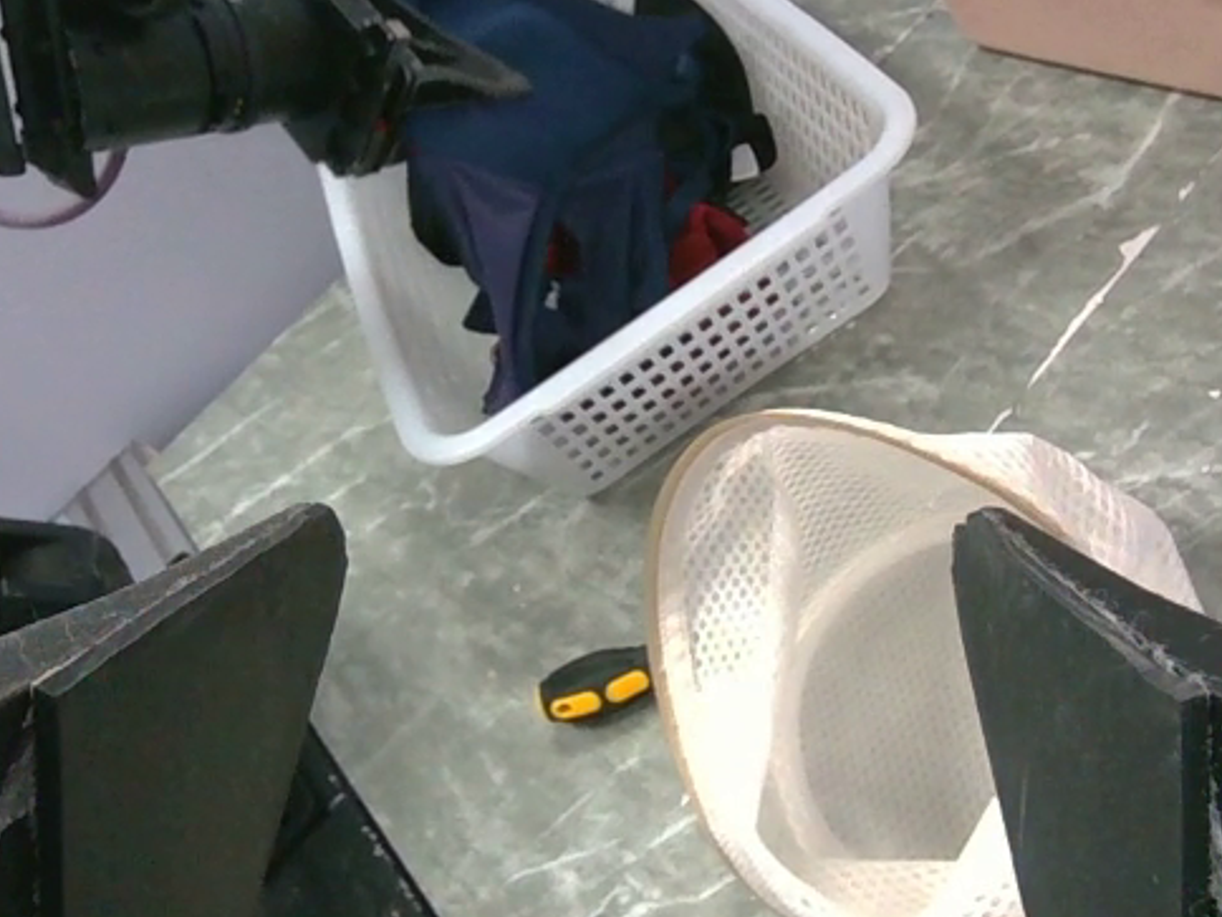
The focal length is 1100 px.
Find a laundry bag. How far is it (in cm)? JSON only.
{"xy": [814, 506], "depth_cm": 38.5}
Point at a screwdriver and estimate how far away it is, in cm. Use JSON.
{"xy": [599, 683], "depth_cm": 45.5}
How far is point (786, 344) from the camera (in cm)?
52.3
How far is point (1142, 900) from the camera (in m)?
0.09
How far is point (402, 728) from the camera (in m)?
0.52
